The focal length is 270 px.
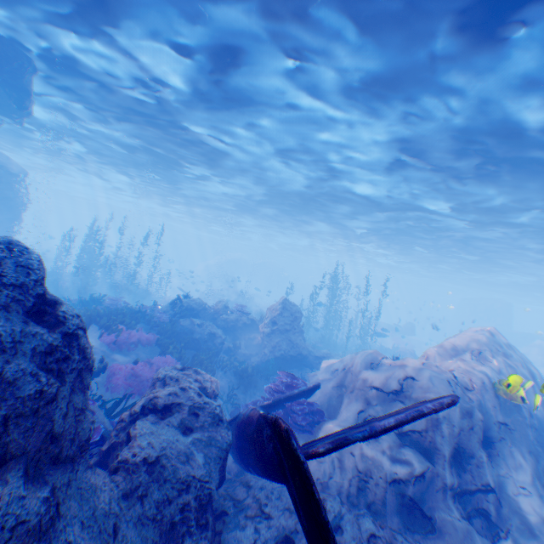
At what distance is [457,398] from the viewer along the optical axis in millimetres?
7176

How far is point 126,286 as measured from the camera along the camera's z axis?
31.6m

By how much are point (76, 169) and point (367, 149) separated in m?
32.2

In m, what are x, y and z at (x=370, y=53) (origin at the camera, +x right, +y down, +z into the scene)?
(2.91, -6.49, 8.07)

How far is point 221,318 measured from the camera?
17328 millimetres

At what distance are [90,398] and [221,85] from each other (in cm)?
1165

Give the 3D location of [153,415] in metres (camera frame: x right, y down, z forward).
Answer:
(-2.32, 2.80, 5.32)

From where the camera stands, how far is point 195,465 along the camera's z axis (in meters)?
4.70

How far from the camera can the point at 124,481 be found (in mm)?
3854

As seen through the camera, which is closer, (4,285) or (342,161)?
(4,285)

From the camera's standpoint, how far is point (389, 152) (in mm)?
12977

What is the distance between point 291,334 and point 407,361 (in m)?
7.98

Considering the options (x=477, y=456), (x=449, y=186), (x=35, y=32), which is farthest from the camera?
(x=449, y=186)

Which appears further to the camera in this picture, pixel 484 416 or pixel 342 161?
pixel 342 161

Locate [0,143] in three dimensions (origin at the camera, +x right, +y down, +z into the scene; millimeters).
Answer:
(-27020, -12812, 27062)

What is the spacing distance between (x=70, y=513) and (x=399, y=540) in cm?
518

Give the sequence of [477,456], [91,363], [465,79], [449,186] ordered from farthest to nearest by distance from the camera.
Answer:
[449,186] > [465,79] > [477,456] > [91,363]

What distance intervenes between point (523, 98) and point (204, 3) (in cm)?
995

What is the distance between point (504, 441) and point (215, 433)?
7.73 meters

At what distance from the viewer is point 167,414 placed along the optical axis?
5547 mm

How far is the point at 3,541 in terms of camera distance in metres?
2.47

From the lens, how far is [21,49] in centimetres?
1169

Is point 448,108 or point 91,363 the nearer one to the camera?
point 91,363
